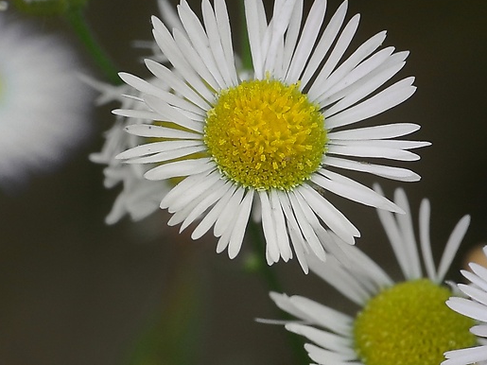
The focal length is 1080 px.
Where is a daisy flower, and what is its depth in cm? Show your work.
Pixel: (269, 124)
Edge pixels: (115, 112), (416, 127)
Size in the image = √((416 - 115)² + (127 - 112)²) = 301 px
Real size ≈ 1.7 cm
Depth = focal length · real size / size in the image = 1080 · 1.7 / 301 = 6.1 cm
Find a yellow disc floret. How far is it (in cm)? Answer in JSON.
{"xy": [266, 134], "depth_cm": 6.0}
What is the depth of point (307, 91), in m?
0.063
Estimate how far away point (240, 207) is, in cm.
5.8
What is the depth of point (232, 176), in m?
0.060
